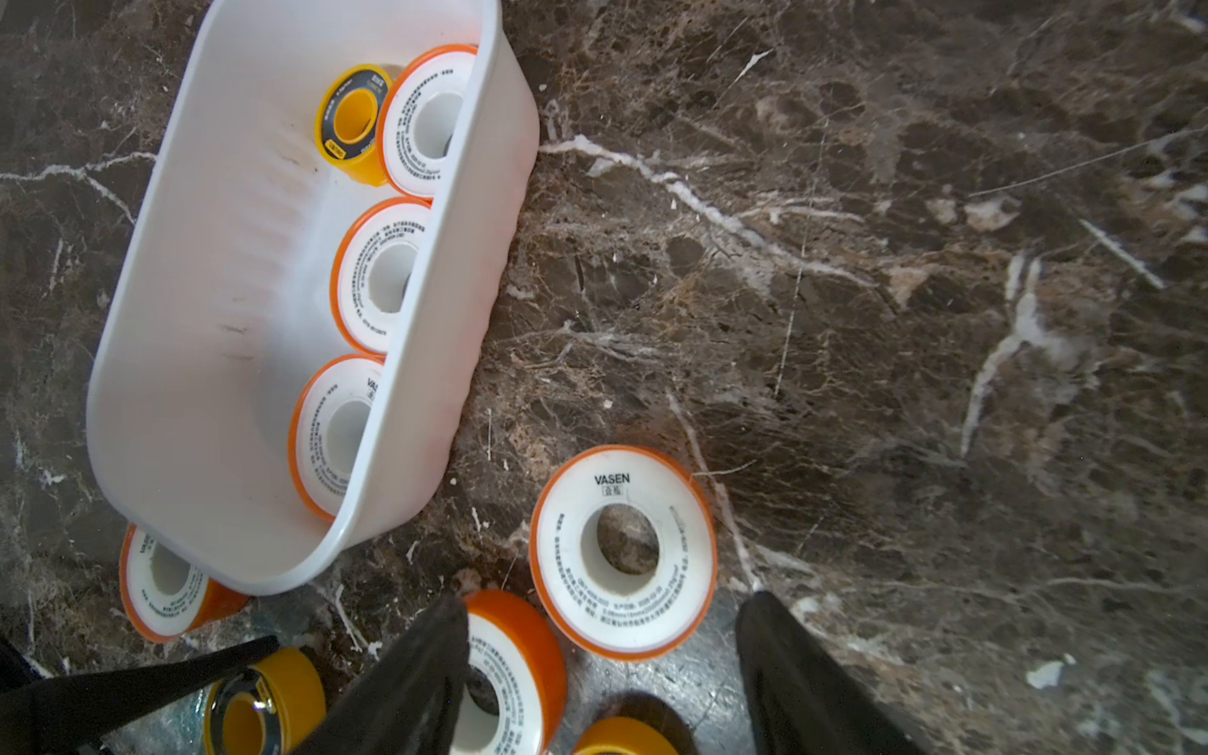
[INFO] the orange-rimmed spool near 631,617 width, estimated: 71 millimeters.
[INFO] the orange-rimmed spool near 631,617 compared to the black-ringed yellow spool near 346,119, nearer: The orange-rimmed spool.
